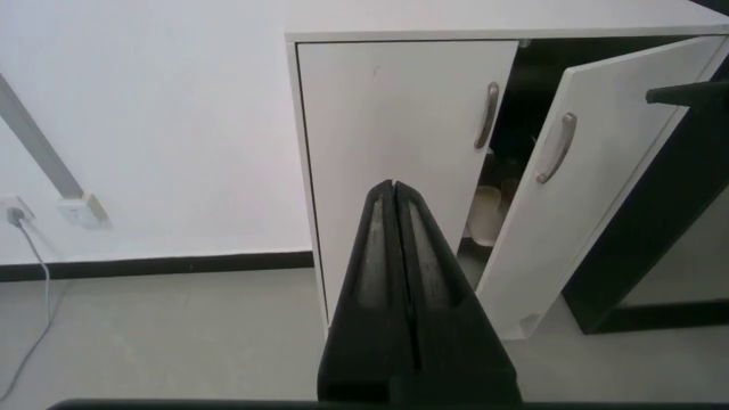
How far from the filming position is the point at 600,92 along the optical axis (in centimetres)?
39.6

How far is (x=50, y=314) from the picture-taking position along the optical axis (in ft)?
3.11

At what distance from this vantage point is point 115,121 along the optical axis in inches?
28.04

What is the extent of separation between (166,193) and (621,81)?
2.763ft

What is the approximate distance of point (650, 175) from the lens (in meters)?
0.69

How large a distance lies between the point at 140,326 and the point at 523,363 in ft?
3.05

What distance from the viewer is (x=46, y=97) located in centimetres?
67.4

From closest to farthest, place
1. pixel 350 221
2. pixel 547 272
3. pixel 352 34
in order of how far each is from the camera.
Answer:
pixel 352 34 → pixel 350 221 → pixel 547 272

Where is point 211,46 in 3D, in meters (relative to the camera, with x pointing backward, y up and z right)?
(-0.630, 0.273, -0.253)

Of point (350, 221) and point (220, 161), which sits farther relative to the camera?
point (220, 161)

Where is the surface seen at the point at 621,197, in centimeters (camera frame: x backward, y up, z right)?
(-58.3, 1.7, 40.4)

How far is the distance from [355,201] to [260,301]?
0.58 metres

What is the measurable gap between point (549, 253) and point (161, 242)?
88.0cm

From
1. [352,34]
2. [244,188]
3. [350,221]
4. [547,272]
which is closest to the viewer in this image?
[352,34]

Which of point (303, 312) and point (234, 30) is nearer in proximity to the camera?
point (234, 30)

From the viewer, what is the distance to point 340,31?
0.36 meters

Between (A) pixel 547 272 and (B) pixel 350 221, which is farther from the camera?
(A) pixel 547 272

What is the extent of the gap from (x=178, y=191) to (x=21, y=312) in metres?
0.56

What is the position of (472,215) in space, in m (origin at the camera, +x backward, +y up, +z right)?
(-0.728, -0.013, 0.212)

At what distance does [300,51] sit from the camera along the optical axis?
368 mm

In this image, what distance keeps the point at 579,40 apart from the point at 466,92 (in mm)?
143

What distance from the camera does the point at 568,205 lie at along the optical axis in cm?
54.6

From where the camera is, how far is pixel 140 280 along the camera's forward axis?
1.01 metres
